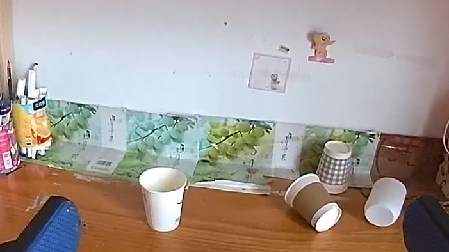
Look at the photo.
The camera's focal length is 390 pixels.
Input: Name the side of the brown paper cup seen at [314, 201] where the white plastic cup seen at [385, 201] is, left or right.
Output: Right
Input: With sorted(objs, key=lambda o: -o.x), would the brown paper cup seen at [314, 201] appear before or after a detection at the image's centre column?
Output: Before
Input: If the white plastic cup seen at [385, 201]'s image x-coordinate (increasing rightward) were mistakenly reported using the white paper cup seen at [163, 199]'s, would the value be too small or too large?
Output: Too small
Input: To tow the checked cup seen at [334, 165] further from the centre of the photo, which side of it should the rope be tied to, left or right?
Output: Right
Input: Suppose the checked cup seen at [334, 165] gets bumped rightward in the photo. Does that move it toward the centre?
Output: No
